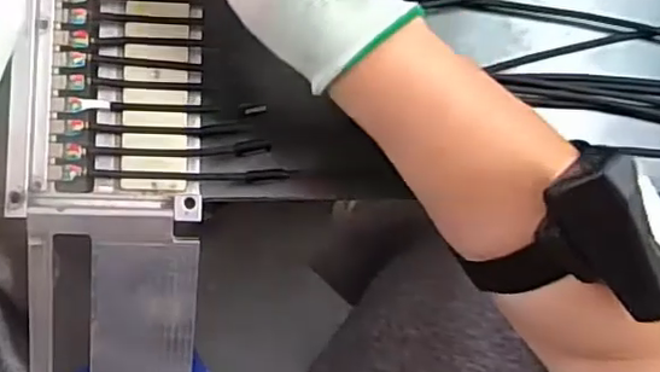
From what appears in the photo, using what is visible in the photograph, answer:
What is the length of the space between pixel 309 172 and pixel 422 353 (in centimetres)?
13.0

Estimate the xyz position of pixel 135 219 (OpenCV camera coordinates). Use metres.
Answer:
(-0.099, 0.017, 0.344)

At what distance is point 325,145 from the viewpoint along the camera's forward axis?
387 millimetres

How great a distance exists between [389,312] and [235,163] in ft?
0.490

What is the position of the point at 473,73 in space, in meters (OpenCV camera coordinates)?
(0.065, -0.053, 0.348)

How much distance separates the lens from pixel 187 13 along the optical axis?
0.368 m

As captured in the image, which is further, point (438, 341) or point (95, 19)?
point (438, 341)

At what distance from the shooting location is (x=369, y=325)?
1.521 feet

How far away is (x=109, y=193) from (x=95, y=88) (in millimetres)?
57

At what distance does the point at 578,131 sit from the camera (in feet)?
2.020

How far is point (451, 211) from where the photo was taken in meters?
0.356

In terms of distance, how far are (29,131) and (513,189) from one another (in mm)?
233

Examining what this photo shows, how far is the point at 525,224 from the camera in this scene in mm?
335

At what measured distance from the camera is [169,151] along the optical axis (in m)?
0.358

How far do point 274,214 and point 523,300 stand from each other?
65.9cm

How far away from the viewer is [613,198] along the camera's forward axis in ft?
0.963

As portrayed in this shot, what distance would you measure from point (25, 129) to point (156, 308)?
11.6 centimetres

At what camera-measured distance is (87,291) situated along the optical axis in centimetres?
34.9

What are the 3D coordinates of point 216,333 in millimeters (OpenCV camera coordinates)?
(-172, 222, 1029)
